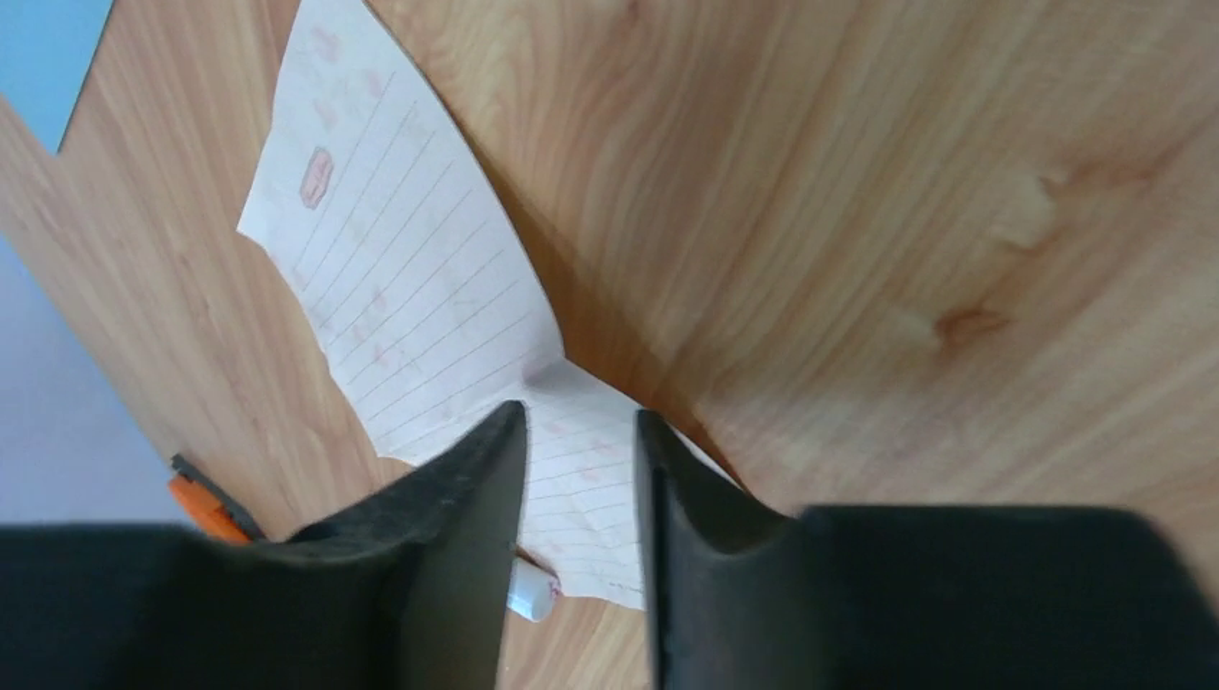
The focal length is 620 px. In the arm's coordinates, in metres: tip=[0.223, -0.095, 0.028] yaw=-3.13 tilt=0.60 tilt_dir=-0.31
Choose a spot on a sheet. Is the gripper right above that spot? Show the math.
Sheet: pixel (374, 219)
Where the gripper would land: (591, 402)
Offset right in the picture ≈ -0.082 m
Offset up in the picture ≈ 0.023 m
Picture right, in the arm's axes = (cos(yaw), sin(yaw)) = (cos(-3.13), sin(-3.13)) = (-1.000, -0.012)
Picture up, in the arm's axes = (-sin(yaw), cos(yaw)) = (0.012, -1.000)
Move = offset right × picture right + offset up × picture up = -0.082 × (-1.000, -0.012) + 0.023 × (0.012, -1.000) = (0.082, -0.022) m
Goal = tip + move = (0.223, -0.095) + (0.082, -0.022) = (0.305, -0.117) m
Distance to move = √(0.082² + (-0.022)²) = 0.085 m
Lined up (within 0.02 m)? 0.085 ≥ 0.02, so no
